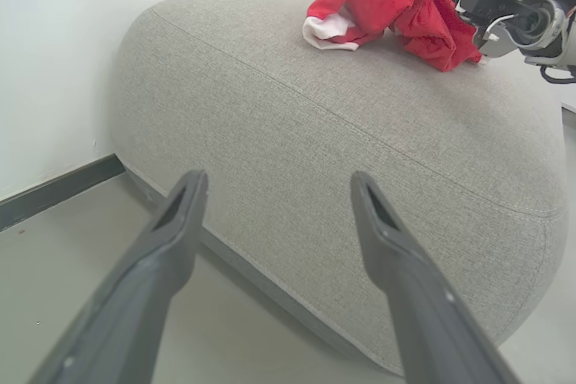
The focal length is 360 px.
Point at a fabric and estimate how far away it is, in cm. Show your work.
Location: (261, 110)
Edges: (112, 88), (561, 254)
Size in the image = sqrt((561 - 112)^2 + (254 - 88)^2) = 479 px
Physical size ≈ 51.5 cm
Depth = focal length * physical size / size in the image = 360 * 51.5 / 479 = 38.7 cm
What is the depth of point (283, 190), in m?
0.368
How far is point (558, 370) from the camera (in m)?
0.600
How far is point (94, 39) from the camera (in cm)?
48.6
